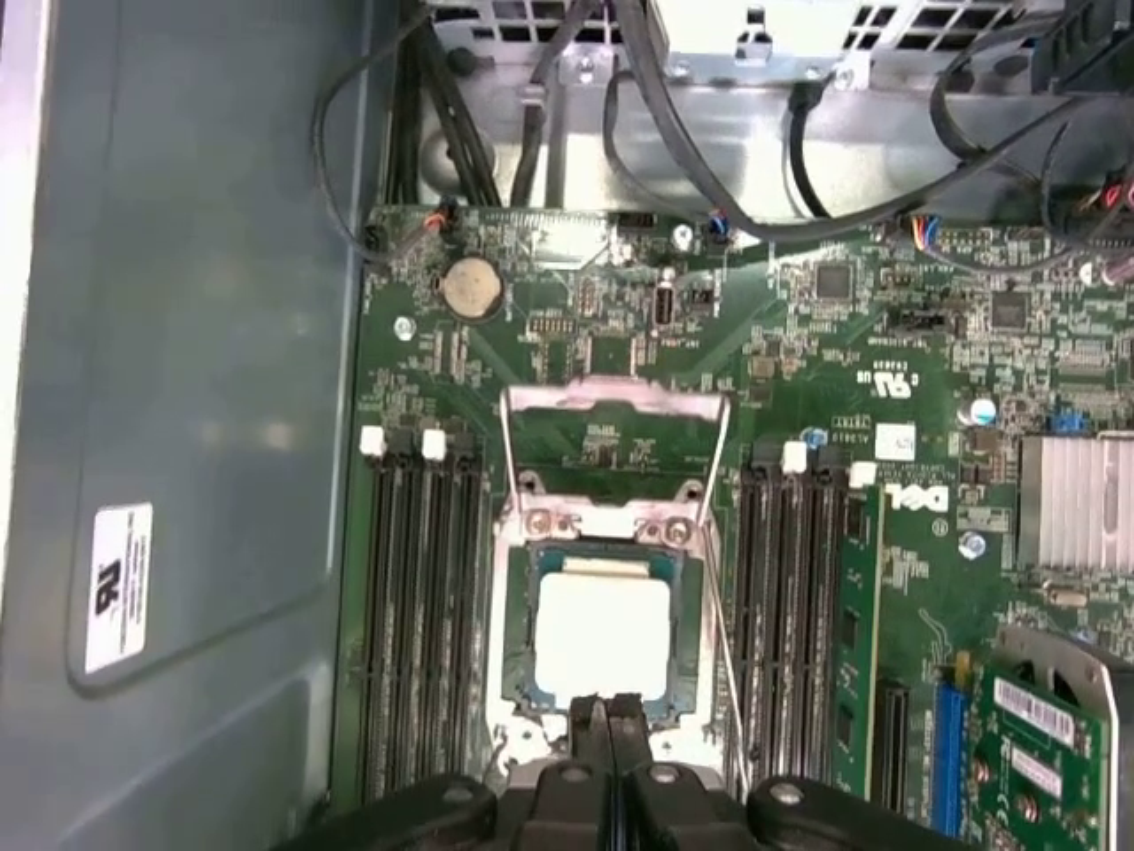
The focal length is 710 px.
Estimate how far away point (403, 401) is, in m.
0.245
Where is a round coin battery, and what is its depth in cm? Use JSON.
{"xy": [472, 286], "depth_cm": 23.9}
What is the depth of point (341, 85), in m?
0.215
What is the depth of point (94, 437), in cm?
12.7
